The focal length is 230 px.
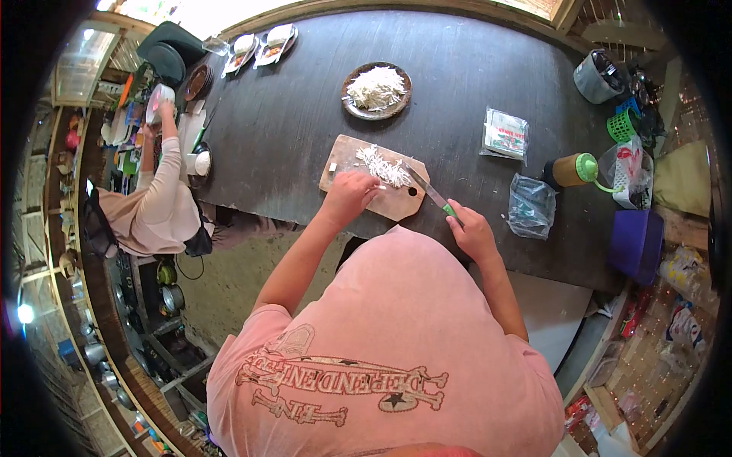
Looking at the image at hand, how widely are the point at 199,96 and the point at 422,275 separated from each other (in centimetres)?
122.6

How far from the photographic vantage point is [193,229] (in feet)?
2.59

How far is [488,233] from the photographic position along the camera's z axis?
0.46 meters

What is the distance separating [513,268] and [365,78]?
654 millimetres

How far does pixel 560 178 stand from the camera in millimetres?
406

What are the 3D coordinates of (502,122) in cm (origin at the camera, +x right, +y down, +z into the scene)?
(33.3, -28.9, 46.4)

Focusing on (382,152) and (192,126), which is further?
(192,126)

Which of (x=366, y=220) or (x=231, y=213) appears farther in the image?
(x=231, y=213)

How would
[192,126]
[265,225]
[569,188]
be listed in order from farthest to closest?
[265,225], [192,126], [569,188]

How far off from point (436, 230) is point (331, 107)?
0.46m

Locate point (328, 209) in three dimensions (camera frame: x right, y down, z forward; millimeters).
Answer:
(-84, -58, 478)

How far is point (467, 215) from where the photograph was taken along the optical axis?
479 millimetres

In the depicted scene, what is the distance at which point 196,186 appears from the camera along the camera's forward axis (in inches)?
30.80

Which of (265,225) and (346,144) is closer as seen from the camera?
(346,144)

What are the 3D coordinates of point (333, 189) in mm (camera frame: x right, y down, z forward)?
(-79, -105, 501)

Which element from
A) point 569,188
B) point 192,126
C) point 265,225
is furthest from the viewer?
point 265,225

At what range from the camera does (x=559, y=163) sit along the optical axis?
0.40 metres

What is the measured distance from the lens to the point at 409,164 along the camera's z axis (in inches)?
21.94

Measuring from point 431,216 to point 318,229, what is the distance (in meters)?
0.29

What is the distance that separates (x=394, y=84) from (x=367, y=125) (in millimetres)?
138

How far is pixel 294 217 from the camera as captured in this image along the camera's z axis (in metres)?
0.68

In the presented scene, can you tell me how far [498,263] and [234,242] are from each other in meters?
1.12

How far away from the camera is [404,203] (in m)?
0.57
